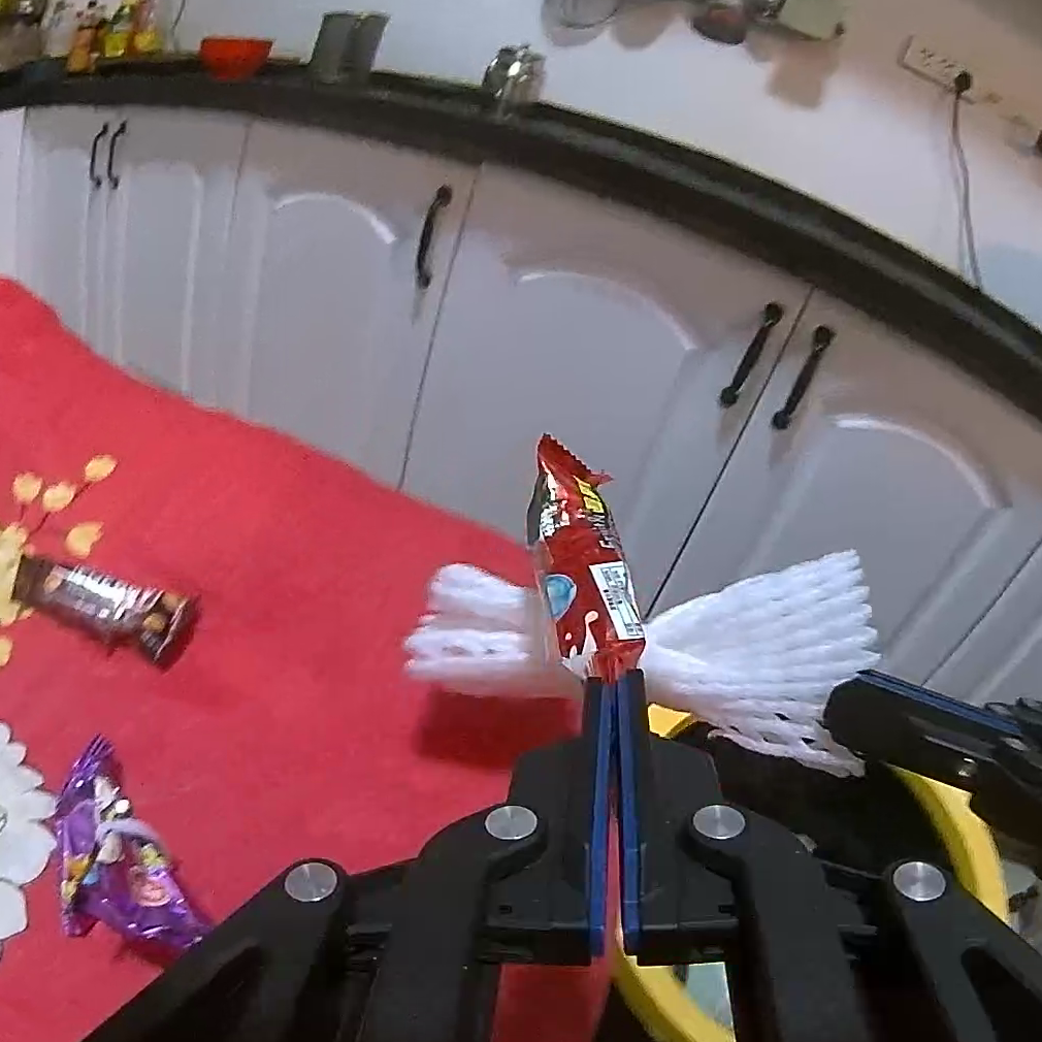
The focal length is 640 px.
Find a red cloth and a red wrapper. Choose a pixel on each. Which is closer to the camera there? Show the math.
Red cloth: at (277, 552), depth ≈ 24.9 cm
Red wrapper: at (584, 557), depth ≈ 16.0 cm
Compare the depths: 16.0 < 24.9
Closer: red wrapper
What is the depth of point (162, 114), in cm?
64.0
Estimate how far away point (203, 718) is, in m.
0.18
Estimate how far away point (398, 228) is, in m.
0.67
